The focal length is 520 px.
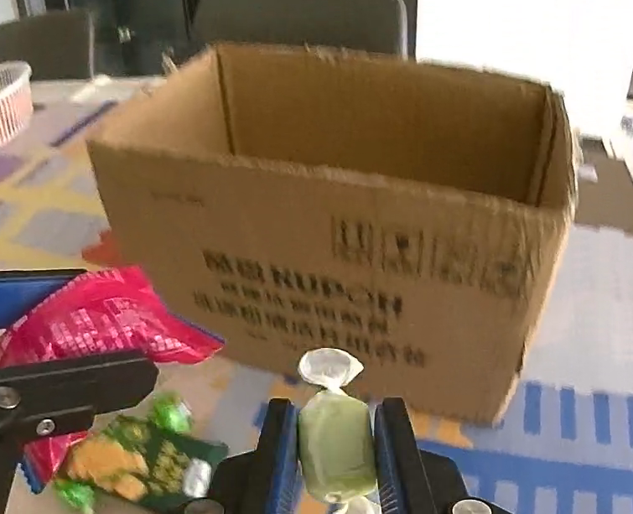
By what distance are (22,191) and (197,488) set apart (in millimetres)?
429

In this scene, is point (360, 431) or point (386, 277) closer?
point (360, 431)

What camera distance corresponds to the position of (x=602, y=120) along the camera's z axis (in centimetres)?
124.3

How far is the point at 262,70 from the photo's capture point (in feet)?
1.105

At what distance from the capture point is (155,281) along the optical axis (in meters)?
0.291

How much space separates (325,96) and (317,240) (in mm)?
150

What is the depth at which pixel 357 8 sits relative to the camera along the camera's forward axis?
72.3cm

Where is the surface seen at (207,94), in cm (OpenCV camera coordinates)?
(-7.6, -11.4, 34.4)

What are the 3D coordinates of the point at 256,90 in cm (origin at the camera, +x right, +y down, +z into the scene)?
(-4.3, -11.6, 34.8)

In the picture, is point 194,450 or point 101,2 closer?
point 194,450

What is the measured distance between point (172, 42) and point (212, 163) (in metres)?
1.737

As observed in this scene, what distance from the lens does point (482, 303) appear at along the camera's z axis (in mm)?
209

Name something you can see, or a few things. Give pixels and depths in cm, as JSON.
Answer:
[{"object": "pale green wrapped candy", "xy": [334, 440], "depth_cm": 11.3}, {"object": "table", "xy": [605, 436], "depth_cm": 25.6}]

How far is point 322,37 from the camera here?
74.8 cm

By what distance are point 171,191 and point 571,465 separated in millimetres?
256

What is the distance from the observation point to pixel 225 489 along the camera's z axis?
0.085 m

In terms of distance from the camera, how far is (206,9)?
79.4 centimetres

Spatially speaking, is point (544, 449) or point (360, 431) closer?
point (360, 431)
